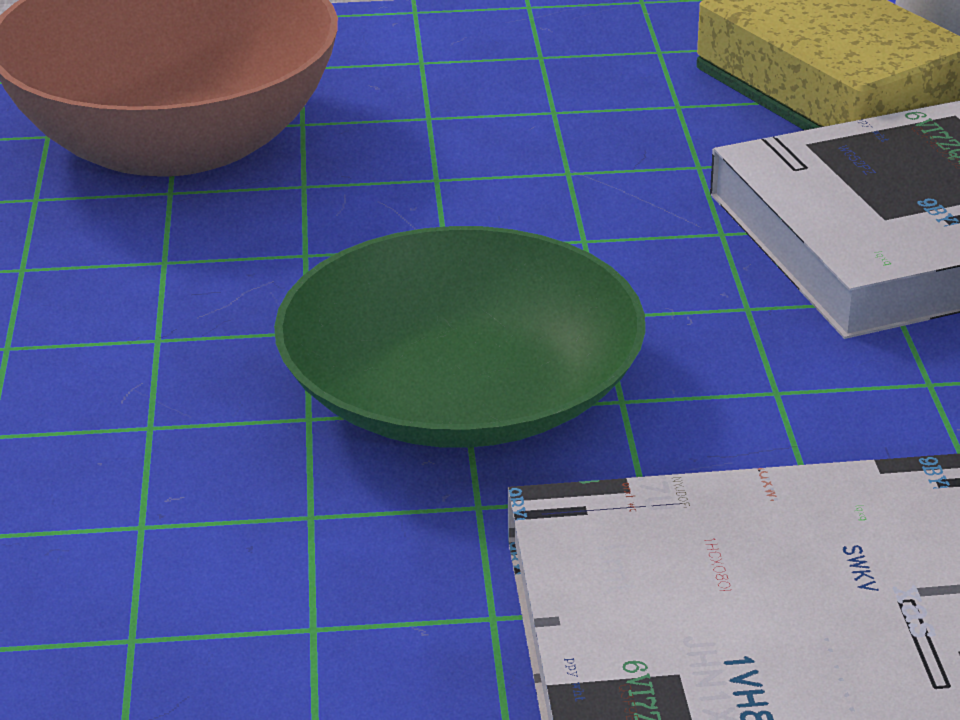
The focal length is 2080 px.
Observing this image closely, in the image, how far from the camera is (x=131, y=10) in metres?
0.957

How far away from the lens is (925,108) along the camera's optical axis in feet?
2.936

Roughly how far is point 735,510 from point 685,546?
0.082 ft

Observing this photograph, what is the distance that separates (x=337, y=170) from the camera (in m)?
0.902

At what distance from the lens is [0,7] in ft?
9.037

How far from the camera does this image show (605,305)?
773 millimetres

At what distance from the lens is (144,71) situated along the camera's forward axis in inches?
37.67

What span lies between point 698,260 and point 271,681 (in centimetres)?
28.7

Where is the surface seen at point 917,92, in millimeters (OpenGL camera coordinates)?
(190, 116, -906)

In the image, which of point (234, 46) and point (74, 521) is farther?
point (234, 46)

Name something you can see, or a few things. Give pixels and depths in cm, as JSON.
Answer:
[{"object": "bowl", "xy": [163, 73], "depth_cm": 95.8}]

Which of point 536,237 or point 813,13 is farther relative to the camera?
point 813,13

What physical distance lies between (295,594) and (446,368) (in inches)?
5.14

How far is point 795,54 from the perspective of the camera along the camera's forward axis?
91.5 centimetres

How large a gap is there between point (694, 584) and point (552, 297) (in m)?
0.183

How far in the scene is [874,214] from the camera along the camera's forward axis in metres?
0.821

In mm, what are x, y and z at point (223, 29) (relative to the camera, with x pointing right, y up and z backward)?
(-118, 152, -959)

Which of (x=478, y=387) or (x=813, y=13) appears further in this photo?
(x=813, y=13)
